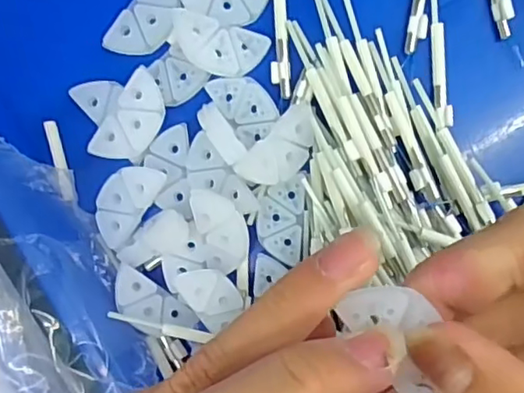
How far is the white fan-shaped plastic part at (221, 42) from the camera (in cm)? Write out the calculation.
Endpoints: (173, 16), (269, 49)
Real size: about 4.0 cm
Size in pixels = sqrt((269 - 173)^2 + (49 - 16)^2) = 102 px
Focal length: about 590 px
Distance from the camera = focal length * real size / size in pixels = 590 * 4.0 / 102 = 23.1 cm
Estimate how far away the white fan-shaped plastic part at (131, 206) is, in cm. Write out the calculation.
Endpoints: (159, 171), (109, 247)
Real size: about 3.8 cm
Size in pixels = sqrt((159 - 109)^2 + (247 - 171)^2) = 91 px
Distance from the camera = focal length * real size / size in pixels = 590 * 3.8 / 91 = 24.6 cm
